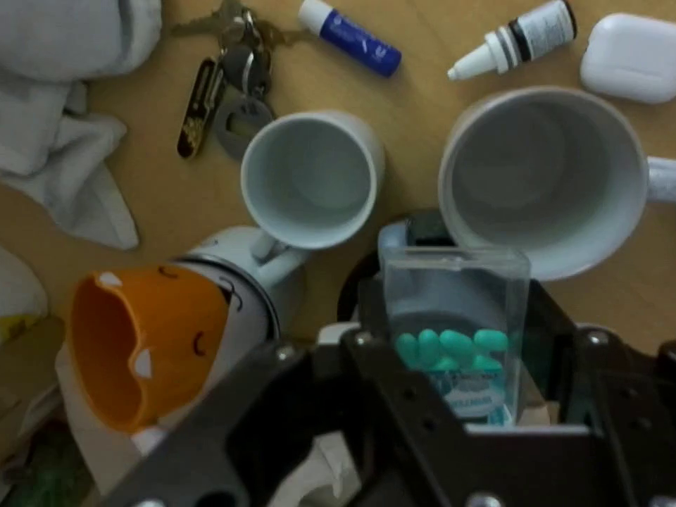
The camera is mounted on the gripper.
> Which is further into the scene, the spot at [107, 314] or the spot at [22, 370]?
spot at [22, 370]
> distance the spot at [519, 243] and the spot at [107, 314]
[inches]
9.3
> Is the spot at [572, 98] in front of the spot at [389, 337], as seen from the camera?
No.
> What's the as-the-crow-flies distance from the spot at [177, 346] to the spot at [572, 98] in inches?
8.6
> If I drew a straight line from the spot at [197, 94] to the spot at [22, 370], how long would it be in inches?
9.5
